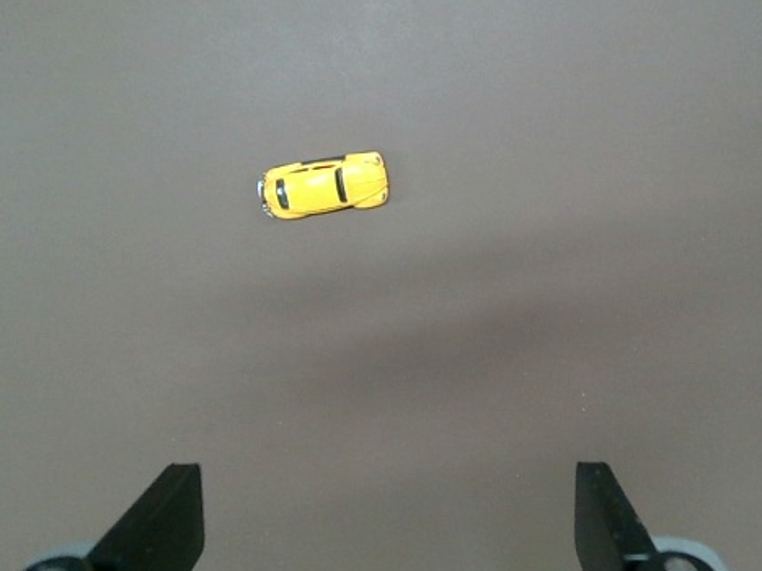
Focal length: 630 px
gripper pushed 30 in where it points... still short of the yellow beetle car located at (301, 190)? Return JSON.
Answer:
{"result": false}
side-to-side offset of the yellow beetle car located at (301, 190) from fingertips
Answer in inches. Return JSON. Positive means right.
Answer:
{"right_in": -3.9}
